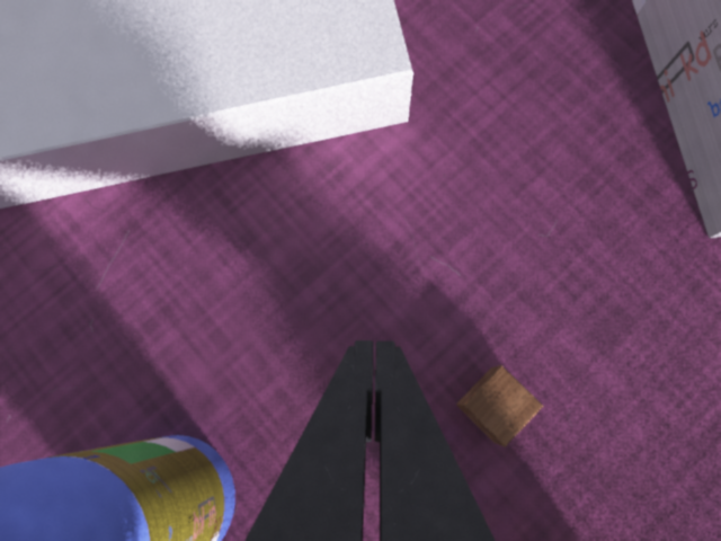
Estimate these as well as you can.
### Find the distance between the cube at (499, 405) and point (149, 392).
about 134 mm

### How far from point (656, 49) is the box at (185, 85)?
about 195 mm

### What is the distance between the camera and the box at (185, 85)?
about 209 mm

### Which is nearer to us in this shot, point (656, 49) or the cube at (499, 405)?
the cube at (499, 405)

### Estimate the distance from the camera to point (149, 392).
about 224 mm

